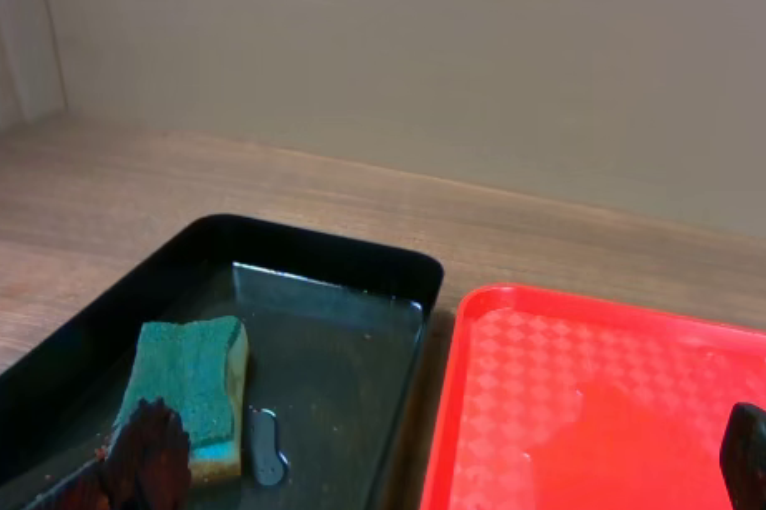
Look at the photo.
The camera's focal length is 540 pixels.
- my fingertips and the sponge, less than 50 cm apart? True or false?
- True.
